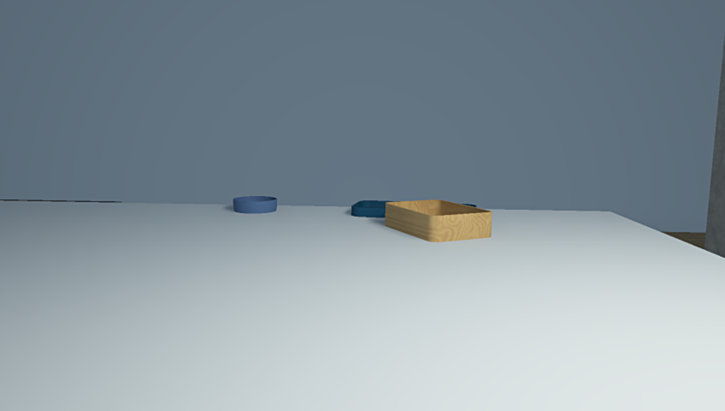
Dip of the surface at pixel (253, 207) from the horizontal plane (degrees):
86°
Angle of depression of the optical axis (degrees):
8°
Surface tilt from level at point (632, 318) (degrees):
0°
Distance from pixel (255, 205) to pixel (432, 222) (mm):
248 millimetres
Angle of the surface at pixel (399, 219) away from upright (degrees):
0°
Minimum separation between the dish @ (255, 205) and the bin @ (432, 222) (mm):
158 millimetres
